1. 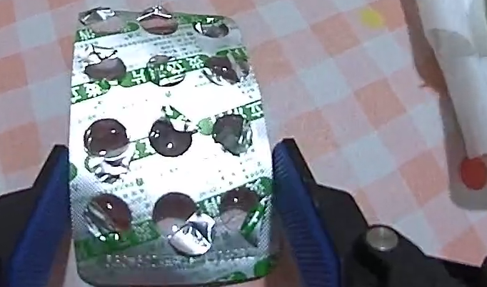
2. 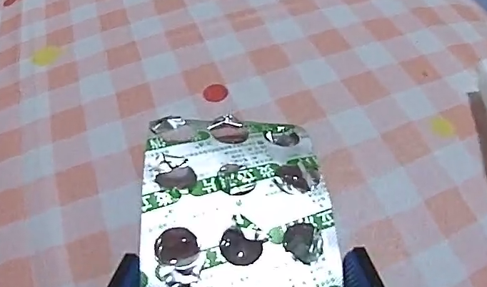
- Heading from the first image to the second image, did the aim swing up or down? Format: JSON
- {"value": "up"}
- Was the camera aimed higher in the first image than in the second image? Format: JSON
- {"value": "no"}
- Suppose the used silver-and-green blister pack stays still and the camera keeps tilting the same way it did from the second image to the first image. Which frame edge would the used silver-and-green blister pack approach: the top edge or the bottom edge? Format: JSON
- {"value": "the top edge"}
